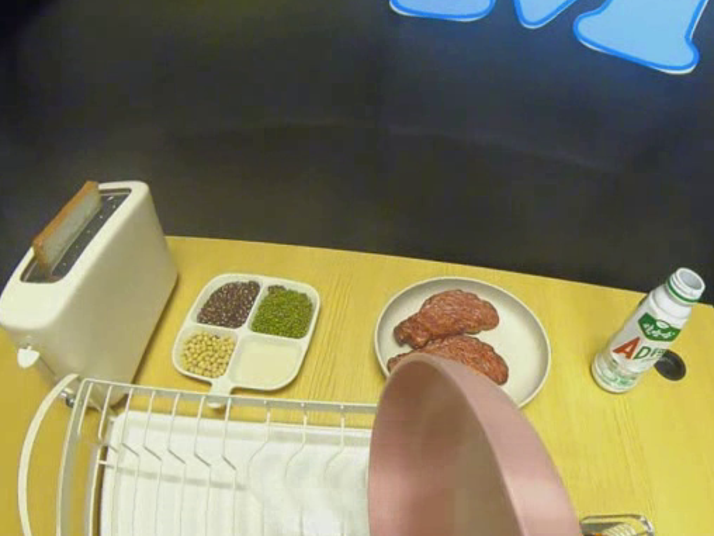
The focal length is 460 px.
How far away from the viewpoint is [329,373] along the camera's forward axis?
507 mm

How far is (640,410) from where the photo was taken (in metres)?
0.451

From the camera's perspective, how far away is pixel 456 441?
211 mm

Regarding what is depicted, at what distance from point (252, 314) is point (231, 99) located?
0.322 metres

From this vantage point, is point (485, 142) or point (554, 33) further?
point (485, 142)

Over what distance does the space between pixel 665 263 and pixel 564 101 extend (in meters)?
0.357

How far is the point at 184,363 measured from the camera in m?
0.506

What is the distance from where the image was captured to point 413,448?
0.773 feet

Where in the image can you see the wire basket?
[627,529]

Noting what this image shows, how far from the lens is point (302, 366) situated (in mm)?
515

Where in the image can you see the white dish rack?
[190, 512]

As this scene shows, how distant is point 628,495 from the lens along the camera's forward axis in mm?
360

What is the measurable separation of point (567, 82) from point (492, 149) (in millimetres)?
137

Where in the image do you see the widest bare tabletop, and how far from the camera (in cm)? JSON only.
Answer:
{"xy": [682, 470], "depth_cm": 37.4}

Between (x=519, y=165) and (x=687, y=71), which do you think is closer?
(x=687, y=71)

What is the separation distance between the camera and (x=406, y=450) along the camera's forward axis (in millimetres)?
238

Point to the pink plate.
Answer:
[460, 483]

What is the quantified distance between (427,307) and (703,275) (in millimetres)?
480

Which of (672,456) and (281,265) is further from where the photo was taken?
(281,265)

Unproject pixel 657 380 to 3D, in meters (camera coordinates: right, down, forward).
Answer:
(0.385, 0.164, 0.488)

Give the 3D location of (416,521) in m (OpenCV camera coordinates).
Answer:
(0.022, 0.162, 0.226)
